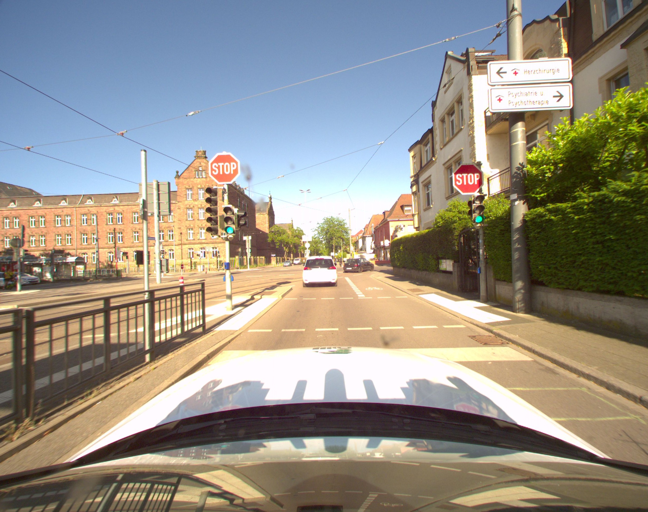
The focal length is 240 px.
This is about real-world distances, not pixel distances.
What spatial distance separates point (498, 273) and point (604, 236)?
284cm

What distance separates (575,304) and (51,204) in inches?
2955

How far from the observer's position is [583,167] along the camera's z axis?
492 cm

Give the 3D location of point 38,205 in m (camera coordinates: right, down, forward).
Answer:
(-58.05, -9.65, 48.45)

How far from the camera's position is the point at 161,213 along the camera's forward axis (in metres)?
17.1

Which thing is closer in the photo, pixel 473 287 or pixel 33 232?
pixel 473 287

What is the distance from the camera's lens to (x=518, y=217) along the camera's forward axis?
5.64 m

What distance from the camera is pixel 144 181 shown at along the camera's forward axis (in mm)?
3502

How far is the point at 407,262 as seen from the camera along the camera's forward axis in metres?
14.2

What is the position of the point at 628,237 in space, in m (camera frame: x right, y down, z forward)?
(4.62, -0.26, 3.73)

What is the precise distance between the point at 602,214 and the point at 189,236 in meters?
54.1

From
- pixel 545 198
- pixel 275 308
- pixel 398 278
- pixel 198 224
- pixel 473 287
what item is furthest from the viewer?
pixel 198 224

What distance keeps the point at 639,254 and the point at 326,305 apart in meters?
6.44

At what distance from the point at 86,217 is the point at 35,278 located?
29811 mm

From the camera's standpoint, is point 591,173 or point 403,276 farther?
point 403,276

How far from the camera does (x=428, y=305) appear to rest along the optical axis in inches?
288

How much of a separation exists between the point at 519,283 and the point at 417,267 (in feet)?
23.7

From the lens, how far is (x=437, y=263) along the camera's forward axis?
425 inches

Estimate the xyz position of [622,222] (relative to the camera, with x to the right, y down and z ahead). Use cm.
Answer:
(447, -49, 368)

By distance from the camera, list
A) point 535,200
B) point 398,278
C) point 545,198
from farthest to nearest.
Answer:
point 398,278, point 535,200, point 545,198

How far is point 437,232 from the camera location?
1043cm

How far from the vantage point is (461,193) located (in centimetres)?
712
